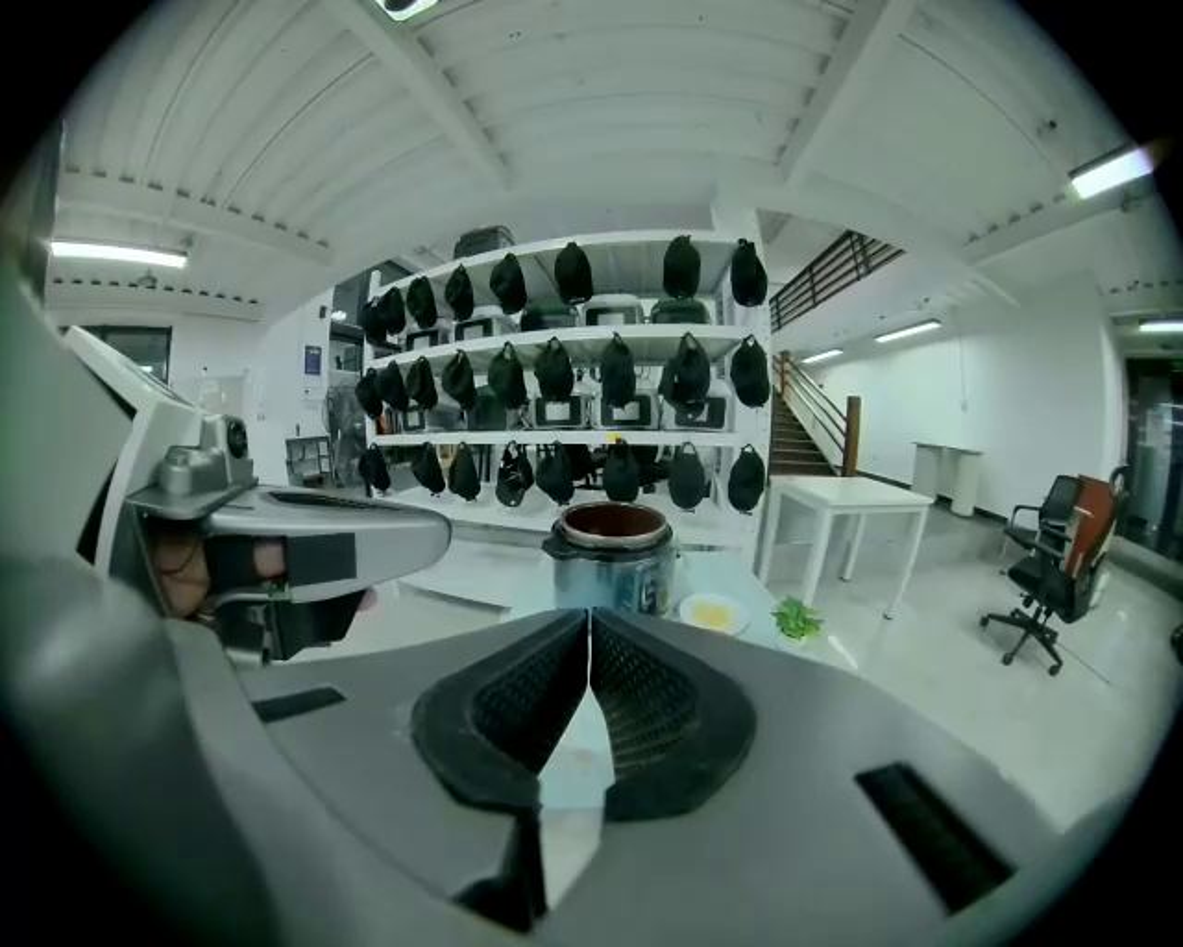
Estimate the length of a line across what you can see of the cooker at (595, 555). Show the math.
Real size ≈ 24.3 cm
Opposite edges: (543, 551), (674, 562)
Apparent size = √((674 - 543)² + (562 - 551)²) = 131 px
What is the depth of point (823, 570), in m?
1.663
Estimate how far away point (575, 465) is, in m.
2.482
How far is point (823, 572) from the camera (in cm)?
166.1
